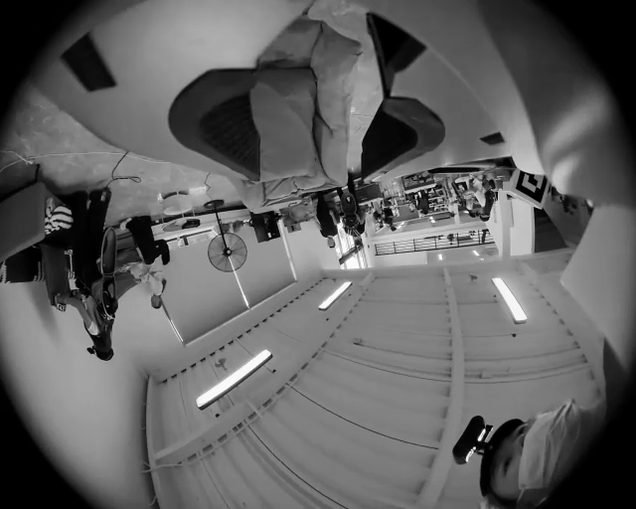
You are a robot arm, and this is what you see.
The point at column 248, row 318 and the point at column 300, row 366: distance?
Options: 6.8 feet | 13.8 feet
6.8 feet
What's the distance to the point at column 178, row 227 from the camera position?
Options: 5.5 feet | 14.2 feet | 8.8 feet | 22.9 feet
5.5 feet
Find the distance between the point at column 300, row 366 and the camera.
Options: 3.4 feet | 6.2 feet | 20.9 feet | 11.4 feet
6.2 feet
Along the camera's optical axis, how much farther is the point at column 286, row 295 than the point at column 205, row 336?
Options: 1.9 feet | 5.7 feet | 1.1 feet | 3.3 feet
5.7 feet
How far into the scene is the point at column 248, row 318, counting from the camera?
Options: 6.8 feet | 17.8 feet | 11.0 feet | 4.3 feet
11.0 feet
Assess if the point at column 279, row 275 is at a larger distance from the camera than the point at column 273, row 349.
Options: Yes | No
Yes
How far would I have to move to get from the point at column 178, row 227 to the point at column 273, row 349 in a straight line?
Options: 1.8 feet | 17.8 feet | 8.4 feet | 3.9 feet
8.4 feet
